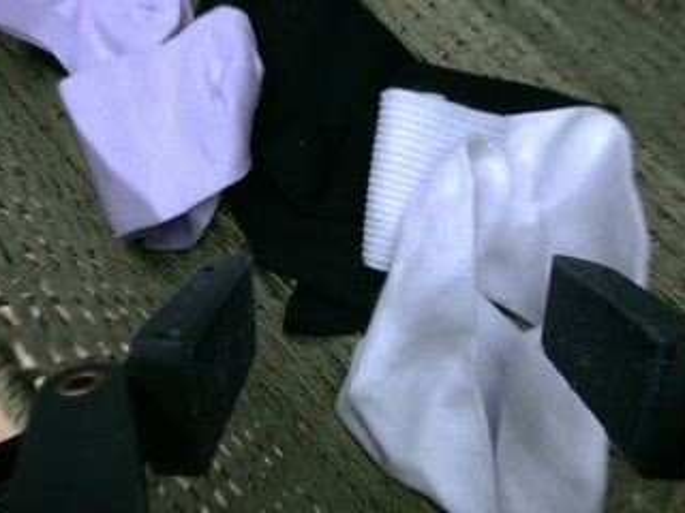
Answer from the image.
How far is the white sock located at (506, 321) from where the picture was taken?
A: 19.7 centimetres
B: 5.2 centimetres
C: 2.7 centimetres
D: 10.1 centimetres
A
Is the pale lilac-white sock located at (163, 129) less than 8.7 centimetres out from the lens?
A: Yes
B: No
B
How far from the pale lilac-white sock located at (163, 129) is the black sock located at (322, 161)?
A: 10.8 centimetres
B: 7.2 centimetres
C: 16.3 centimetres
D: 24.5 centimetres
B
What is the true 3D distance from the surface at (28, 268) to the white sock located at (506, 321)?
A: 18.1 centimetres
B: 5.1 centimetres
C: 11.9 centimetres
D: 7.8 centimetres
A
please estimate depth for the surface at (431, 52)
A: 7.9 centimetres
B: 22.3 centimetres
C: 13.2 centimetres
B
